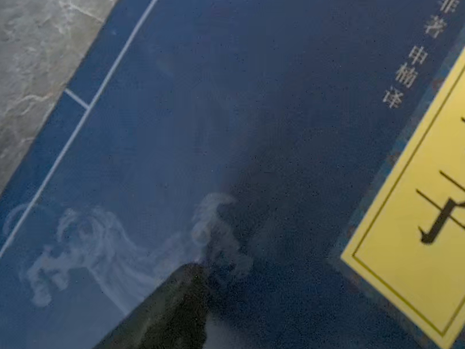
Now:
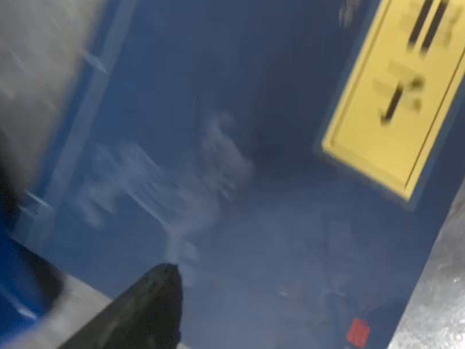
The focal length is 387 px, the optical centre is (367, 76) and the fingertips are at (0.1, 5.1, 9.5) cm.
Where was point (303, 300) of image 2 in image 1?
out of view
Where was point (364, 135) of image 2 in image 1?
[396, 255]
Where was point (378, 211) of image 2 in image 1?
out of view
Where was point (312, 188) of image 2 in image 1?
[321, 310]
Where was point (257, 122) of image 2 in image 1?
[264, 210]
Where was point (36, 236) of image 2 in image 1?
out of view
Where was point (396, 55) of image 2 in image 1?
[450, 161]
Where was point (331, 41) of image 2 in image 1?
[371, 127]
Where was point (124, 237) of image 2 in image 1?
[75, 328]
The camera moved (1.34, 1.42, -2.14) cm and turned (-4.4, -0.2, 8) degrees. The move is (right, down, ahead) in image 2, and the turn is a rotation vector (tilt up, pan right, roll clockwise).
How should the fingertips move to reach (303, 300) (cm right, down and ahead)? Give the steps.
In image 1: out of view, so can't triangulate
Depth ≈ 11.9 cm
Right of the camera ≈ -2.0 cm
Down from the camera ≈ 6.5 cm
From the fingertips = (right, down, depth) - fingertips = (-2.0, 6.5, 11.9) - (0.1, 5.1, 9.5) = (-2.1, 1.4, 2.4) cm
Is that point where the fingertips would close? no
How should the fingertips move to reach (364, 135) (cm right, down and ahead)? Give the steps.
In image 1: (396, 255)
Lens distortion: small
Without the rotation = (396, 255) rotated by (4.4, 0.2, -8) degrees = (418, 215)
Disparity in y = 215 - 135 = 80 px
Pixels from centre = 215 - 76 = 139 px
Depth = (focal length * move down - pixels from centre * move ahead) / disparity = (387 * 1.42 - 139 * (-2.14)) / 80 = (549.54 - (-297.46)) / 80 = 847 / 80 = 10.6 cm
Right of the camera = (x - centre x) * depth / focal length = (364 - 367) * 10.6 / 387 = -0.1 cm
Down from the camera = (y - centre y) * depth / focal length = (135 - 76) * 10.6 / 387 = 1.6 cm
From the fingertips = (right, down, depth) - fingertips = (-0.1, 1.6, 10.6) - (0.1, 5.1, 9.5) = (-0.2, -3.5, 1.1) cm
Is that point where the fingertips would close? no
